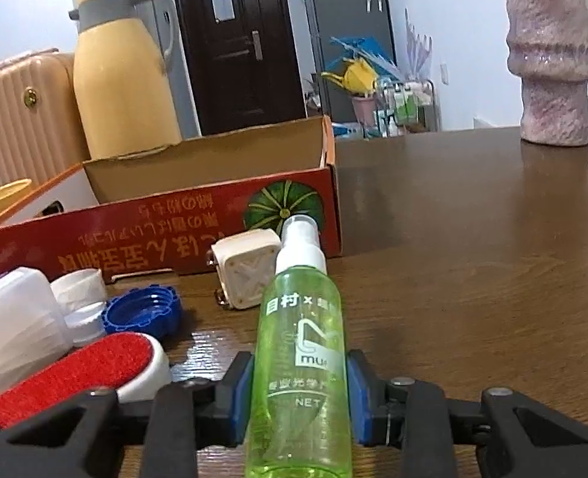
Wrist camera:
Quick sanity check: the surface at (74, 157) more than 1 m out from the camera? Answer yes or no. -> no
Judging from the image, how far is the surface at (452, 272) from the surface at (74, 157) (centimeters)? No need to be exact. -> around 54 cm
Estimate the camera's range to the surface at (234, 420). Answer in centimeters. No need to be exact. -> around 10 cm
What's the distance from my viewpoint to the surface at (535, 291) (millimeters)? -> around 251 mm
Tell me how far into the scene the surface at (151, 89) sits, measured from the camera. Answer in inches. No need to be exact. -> around 23 in
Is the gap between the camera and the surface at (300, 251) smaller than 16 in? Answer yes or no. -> yes
